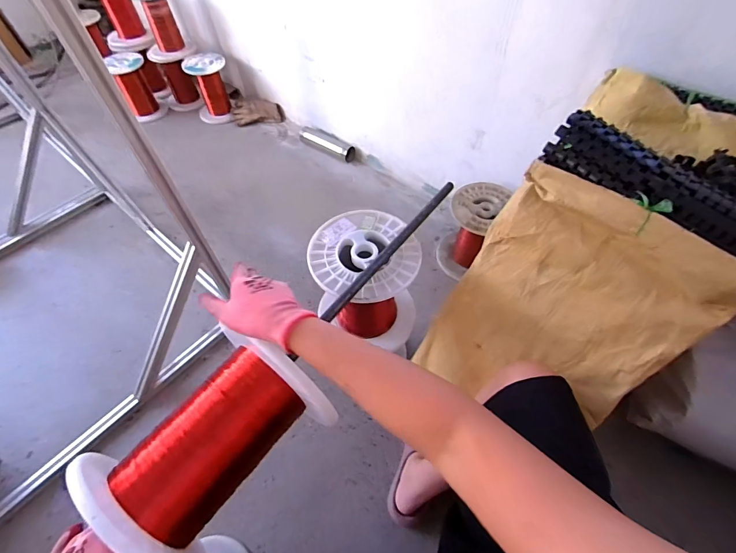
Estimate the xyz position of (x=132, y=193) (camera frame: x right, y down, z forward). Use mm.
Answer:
(-769, -271, 1213)

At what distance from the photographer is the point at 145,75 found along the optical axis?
1592 millimetres

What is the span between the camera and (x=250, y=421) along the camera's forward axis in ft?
1.495

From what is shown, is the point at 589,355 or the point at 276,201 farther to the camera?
the point at 276,201

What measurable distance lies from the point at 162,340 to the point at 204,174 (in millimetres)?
704

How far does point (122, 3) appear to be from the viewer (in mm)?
1526

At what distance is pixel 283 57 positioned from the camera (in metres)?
1.375

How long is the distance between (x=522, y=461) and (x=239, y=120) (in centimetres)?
167.9

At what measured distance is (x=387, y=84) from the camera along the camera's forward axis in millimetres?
1201

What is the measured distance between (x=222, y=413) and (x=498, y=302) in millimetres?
458

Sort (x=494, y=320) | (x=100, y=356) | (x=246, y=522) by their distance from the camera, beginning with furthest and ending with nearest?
1. (x=100, y=356)
2. (x=246, y=522)
3. (x=494, y=320)

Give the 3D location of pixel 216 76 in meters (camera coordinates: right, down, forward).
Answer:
(-0.637, -0.844, 1.565)

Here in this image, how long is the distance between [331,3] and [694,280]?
118.2cm

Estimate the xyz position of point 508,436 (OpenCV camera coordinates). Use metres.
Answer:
(0.115, 0.130, 0.303)

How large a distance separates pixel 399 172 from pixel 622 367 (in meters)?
0.989

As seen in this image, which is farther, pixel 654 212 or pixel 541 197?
pixel 541 197

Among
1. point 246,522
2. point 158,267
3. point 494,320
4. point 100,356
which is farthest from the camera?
point 158,267

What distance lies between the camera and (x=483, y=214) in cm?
100.9

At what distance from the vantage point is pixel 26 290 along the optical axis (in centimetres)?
114.9

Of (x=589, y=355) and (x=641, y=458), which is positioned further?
(x=641, y=458)

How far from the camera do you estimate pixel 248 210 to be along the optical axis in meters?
1.199

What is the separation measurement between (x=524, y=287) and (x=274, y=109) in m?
1.371

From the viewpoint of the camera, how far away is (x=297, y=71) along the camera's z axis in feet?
4.510
